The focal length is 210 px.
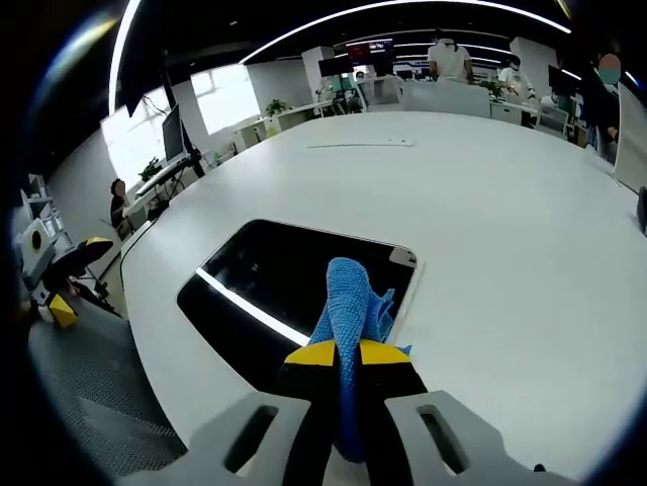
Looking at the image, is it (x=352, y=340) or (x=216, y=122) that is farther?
(x=216, y=122)

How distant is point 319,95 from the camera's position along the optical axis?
3.687m

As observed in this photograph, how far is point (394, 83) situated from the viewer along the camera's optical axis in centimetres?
138.7

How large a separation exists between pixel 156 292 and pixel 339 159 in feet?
1.319

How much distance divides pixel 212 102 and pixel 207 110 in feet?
0.818

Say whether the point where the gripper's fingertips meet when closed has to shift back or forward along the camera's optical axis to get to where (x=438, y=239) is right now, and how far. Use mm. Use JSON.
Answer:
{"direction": "forward", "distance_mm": 55}

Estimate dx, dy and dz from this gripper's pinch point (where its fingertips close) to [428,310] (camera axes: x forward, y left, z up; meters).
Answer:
(0.007, -0.053, 0.010)

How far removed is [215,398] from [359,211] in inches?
9.29

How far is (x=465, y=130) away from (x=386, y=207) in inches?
19.76

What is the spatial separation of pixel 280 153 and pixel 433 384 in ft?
2.085

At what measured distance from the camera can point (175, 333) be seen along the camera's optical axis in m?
0.161

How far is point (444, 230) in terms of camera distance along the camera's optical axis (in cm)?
19.0

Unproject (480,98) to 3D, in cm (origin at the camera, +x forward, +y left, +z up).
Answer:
(61.9, -65.6, 66.5)

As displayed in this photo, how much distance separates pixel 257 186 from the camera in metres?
0.395

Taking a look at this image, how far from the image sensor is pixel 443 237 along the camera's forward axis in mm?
184

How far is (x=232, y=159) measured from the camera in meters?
0.758

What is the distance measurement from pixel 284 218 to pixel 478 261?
22.8 centimetres

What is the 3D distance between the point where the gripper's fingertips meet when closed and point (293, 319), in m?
0.047

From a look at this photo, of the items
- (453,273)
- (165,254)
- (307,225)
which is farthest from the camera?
(165,254)

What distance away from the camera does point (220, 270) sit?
21.3cm

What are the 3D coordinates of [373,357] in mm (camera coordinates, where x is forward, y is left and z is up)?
(82, -16, -48)

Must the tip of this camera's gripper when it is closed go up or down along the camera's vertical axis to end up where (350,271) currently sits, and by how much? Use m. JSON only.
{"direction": "up", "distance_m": 0.039}

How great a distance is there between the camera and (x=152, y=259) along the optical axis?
11.66 inches

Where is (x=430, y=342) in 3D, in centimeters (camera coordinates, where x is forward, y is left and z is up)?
(11.7, -6.0, -6.2)

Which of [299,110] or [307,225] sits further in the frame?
[299,110]

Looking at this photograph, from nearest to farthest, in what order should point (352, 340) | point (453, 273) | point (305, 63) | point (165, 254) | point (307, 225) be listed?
point (352, 340) < point (453, 273) < point (307, 225) < point (165, 254) < point (305, 63)

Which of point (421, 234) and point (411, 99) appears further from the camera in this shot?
point (411, 99)
